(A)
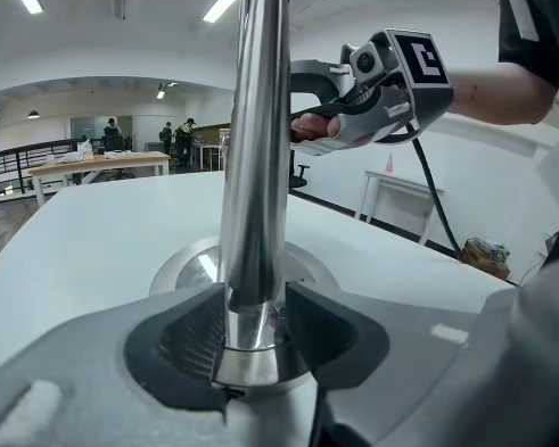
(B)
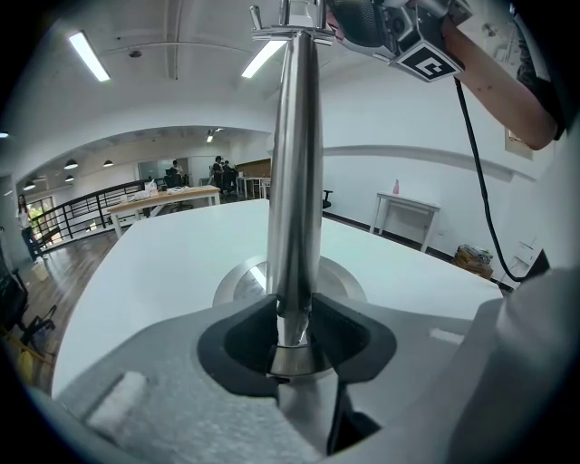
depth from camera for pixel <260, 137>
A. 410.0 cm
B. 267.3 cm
A
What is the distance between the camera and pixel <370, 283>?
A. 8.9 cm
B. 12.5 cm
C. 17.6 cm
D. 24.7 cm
C
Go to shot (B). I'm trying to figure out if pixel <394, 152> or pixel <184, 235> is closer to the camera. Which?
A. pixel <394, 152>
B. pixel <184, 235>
B
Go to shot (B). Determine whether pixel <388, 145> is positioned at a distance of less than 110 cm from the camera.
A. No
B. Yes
A
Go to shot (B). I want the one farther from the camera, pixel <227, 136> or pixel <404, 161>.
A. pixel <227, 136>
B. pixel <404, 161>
A
